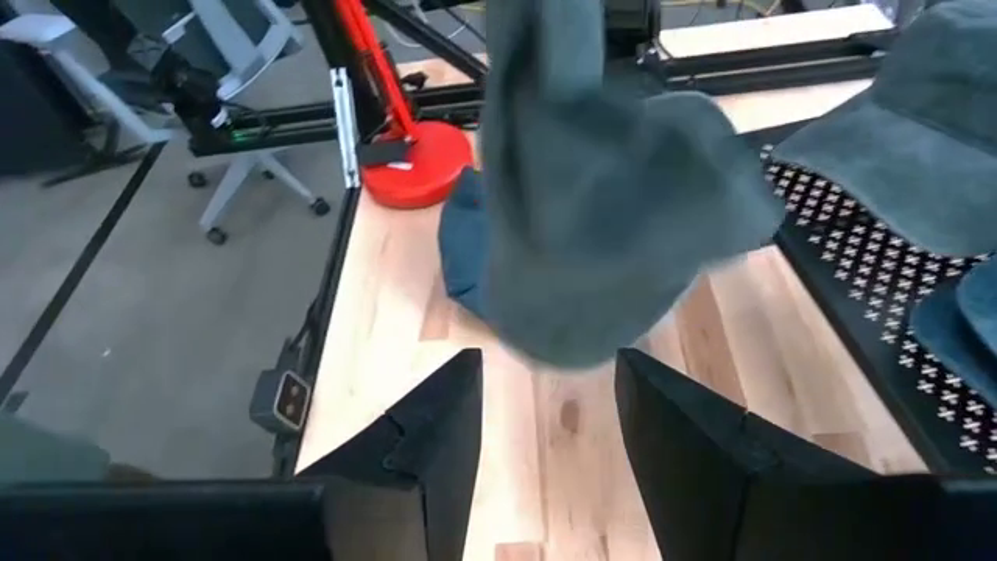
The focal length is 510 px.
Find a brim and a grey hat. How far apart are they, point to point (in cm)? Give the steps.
Brim: at (919, 176), depth ≈ 29.6 cm
Grey hat: at (901, 145), depth ≈ 30.5 cm
Difference in the image plane ≈ 2.1 cm
Depth difference = 30.5 − 29.6 = 0.9 cm
Total distance = √(difference in the image plane² + depth difference²) = √(2.1² + 0.9²) = 2.3 cm
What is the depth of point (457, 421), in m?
0.075
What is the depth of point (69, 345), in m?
1.704
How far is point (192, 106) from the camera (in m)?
0.711
